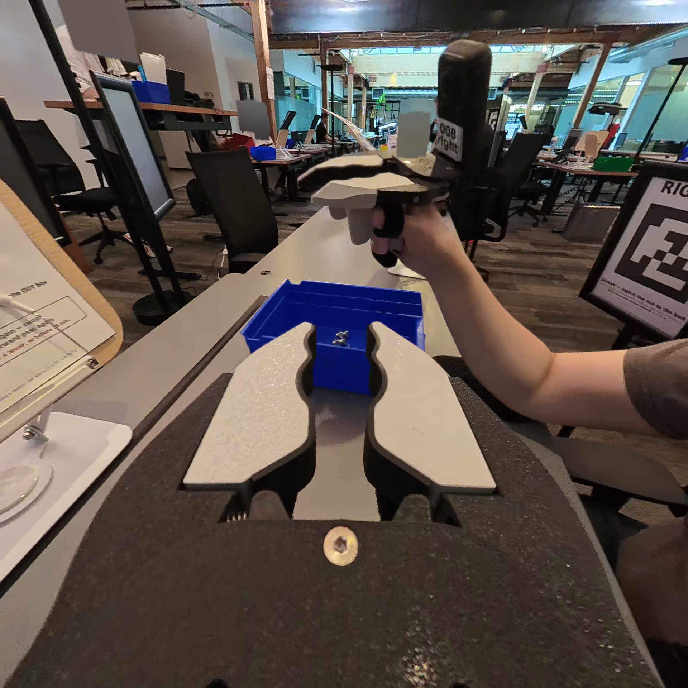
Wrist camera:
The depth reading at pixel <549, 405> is 37.5 centimeters.
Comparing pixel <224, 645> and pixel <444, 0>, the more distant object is pixel <444, 0>.
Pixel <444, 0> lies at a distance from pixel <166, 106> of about 503.1 centimeters.
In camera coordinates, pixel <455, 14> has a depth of 427.3 centimeters.
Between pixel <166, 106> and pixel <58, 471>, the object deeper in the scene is pixel <166, 106>.
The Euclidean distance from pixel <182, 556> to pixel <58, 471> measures 47.2 centimeters.
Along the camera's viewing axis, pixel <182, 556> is 4.7 centimeters out.
